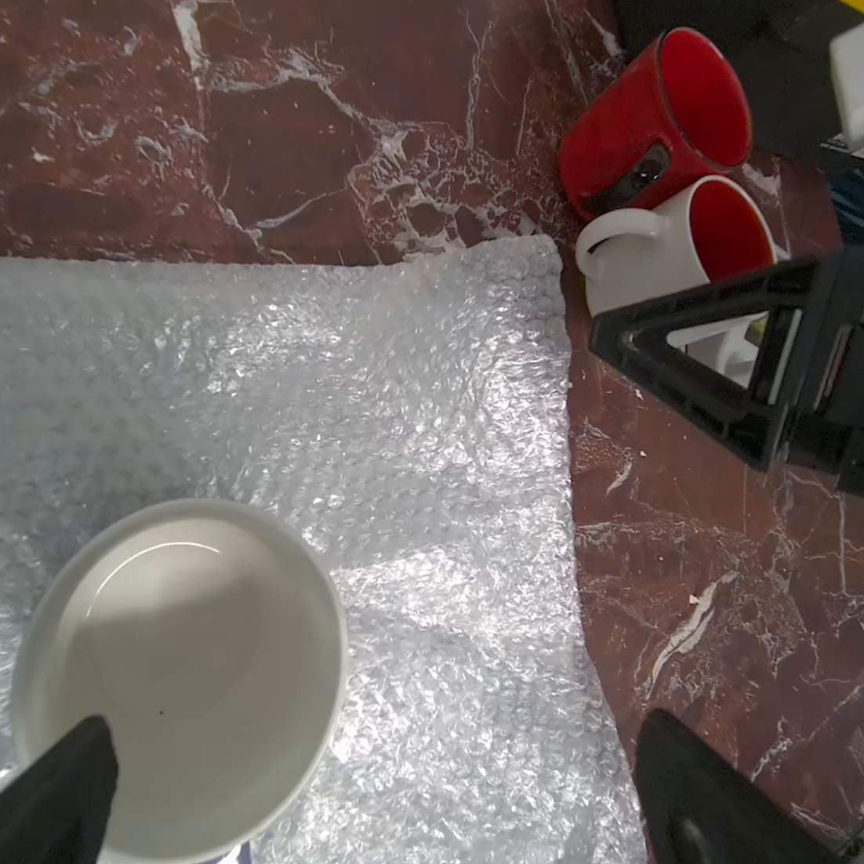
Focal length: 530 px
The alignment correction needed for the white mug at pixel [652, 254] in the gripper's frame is 166 millimetres right and 36 millimetres up.
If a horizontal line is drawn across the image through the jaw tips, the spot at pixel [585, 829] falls below it.
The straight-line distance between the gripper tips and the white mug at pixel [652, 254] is 312 millimetres.
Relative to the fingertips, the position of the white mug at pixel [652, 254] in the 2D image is higher.
